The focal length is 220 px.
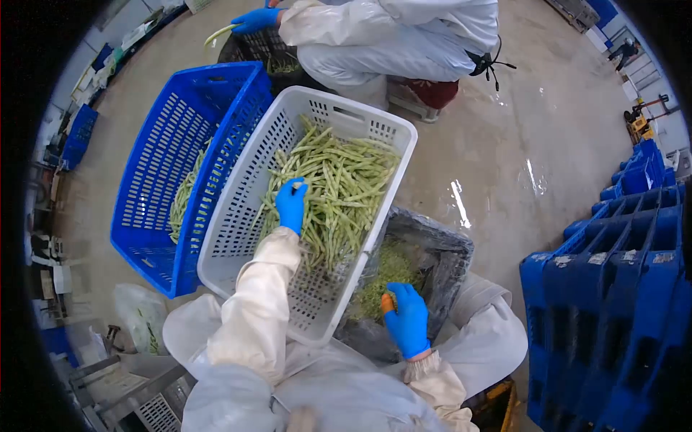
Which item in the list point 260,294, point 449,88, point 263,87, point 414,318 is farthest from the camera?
point 449,88

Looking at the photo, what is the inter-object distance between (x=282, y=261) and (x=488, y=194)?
29.98 inches

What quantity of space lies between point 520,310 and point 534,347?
201 mm

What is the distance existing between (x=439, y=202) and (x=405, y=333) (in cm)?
54.5

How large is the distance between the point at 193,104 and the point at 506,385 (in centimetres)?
172.7

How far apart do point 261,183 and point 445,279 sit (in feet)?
1.988

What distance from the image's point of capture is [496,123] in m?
0.751

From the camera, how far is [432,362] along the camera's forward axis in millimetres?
320

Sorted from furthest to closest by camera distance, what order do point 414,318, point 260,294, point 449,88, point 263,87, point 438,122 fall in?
point 438,122 > point 449,88 > point 263,87 > point 414,318 > point 260,294

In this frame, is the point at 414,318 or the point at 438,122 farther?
the point at 438,122

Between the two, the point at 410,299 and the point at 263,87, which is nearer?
the point at 410,299

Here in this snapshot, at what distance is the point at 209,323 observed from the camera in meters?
0.351

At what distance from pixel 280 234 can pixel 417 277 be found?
48.6cm

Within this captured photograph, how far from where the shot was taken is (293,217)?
442 millimetres

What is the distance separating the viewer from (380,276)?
697mm

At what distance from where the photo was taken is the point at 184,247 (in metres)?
0.383

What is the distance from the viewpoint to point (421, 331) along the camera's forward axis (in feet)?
1.167

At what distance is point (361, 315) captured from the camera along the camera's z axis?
69.2 centimetres

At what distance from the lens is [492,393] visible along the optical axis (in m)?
0.603

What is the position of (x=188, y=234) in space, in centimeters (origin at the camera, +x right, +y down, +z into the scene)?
(-39.8, 0.9, 39.1)

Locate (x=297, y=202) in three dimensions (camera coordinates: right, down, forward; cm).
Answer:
(-14.2, -6.1, 46.1)

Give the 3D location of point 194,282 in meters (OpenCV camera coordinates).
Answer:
(-0.426, 0.132, 0.428)
